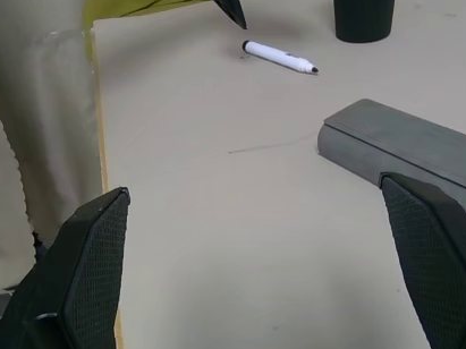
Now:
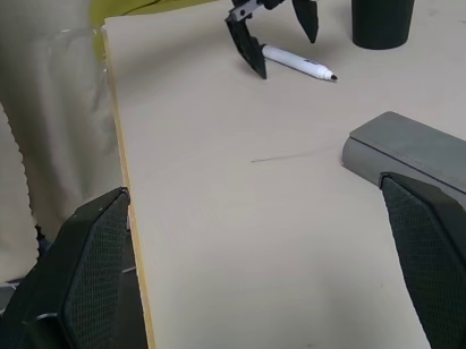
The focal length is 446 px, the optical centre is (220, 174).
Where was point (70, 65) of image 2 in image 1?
[65, 71]
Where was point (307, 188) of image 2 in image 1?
[282, 176]
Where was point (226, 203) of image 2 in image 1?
[200, 192]
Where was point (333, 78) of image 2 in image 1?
[314, 71]
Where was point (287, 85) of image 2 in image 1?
[268, 78]
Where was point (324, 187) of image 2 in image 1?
[299, 175]
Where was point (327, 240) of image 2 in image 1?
[298, 226]
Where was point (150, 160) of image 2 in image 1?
[128, 153]
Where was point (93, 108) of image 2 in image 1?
[88, 113]
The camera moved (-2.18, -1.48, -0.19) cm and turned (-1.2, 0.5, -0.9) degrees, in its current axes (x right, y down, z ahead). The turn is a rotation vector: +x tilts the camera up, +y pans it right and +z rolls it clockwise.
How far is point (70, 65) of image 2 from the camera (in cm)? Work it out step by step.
Match in image 1: (65, 71)
Lens distortion: small
Without the rotation = (65, 71) rotated by (1.2, -0.5, 0.9) degrees = (62, 58)
Disparity in x = 62 - 70 = -8 px, too small to triangulate
Depth: about 107.8 cm
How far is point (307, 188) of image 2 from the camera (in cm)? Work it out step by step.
Match in image 1: (282, 176)
Lens distortion: small
Without the rotation = (282, 176) rotated by (1.2, -0.5, 0.9) degrees = (278, 168)
Disparity in x = 278 - 307 = -29 px
Pixels from centre = 278 - 220 = 58 px
Depth = (focal length * move right - pixels from centre * move ahead) / disparity = (446 * (-2.18) - 58 * (-0.19)) / (-29) = (-972.28 - (-11.02)) / (-29) = -961.26 / (-29) = 33.1 cm
